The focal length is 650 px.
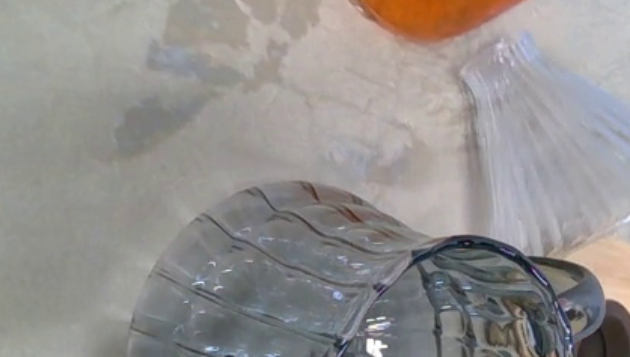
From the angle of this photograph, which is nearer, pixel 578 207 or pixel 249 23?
pixel 249 23

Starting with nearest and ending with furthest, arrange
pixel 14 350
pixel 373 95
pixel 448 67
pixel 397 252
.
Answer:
pixel 397 252 < pixel 14 350 < pixel 373 95 < pixel 448 67

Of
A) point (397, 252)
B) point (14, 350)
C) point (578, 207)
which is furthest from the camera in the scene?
point (578, 207)

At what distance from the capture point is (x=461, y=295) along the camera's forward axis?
0.172 meters

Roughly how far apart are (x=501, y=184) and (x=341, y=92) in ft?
0.319

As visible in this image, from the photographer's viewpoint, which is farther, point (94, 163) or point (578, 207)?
point (578, 207)

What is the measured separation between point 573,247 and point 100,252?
0.216m

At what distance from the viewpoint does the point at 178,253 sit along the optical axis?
19.5 cm

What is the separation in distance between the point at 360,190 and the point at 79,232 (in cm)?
10.5

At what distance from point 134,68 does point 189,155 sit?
0.031 meters

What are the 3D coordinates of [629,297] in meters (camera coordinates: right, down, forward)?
(0.154, 0.058, 0.308)

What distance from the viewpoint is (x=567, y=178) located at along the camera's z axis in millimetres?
326

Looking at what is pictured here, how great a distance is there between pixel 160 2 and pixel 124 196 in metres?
0.061

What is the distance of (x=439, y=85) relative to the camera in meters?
0.275

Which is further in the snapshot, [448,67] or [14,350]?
[448,67]

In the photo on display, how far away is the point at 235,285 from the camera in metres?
0.168

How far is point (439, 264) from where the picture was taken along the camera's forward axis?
0.551 ft

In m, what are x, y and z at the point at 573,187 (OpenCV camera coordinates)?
(0.132, 0.005, 0.328)

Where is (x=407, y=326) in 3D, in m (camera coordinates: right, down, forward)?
(0.026, 0.042, 0.179)

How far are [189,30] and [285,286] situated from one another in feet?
0.317

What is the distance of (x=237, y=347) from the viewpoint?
0.154 m

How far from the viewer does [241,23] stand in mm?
222

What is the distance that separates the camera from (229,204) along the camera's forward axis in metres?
0.200
